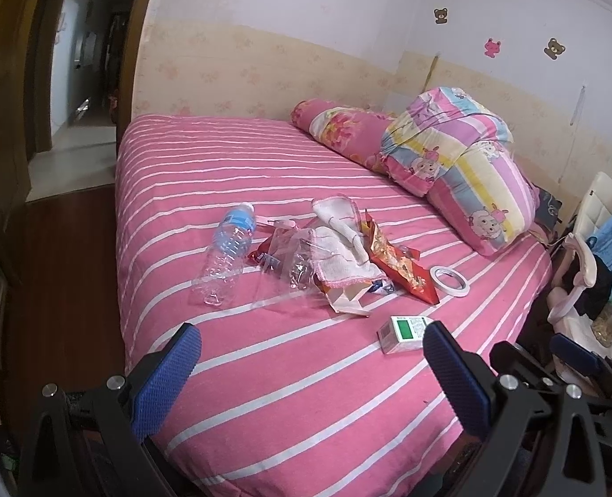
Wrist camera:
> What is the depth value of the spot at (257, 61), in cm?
About 139.7 centimetres
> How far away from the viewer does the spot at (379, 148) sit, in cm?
About 98.4 centimetres
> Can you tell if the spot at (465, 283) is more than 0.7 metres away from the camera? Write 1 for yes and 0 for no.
0
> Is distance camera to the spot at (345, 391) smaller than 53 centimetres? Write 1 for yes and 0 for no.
1
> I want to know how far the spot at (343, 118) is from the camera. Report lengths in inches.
About 43.6 inches
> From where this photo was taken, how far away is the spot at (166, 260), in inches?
About 15.8 inches
